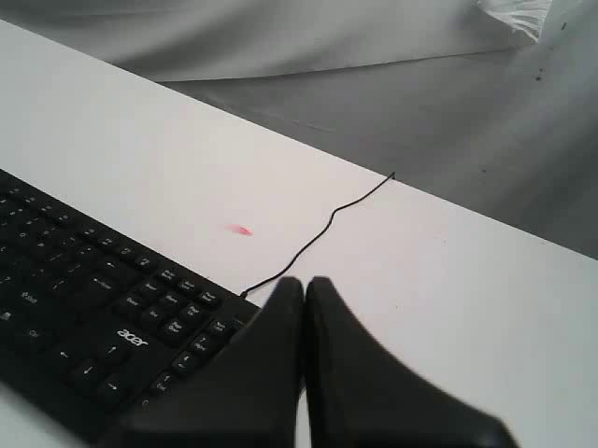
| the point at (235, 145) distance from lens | 65.6 centimetres |
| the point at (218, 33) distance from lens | 122.2 centimetres |
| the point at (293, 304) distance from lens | 9.7 centimetres |
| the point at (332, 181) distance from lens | 63.2 centimetres |
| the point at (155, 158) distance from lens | 56.0 centimetres |
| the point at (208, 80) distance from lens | 130.1 centimetres |
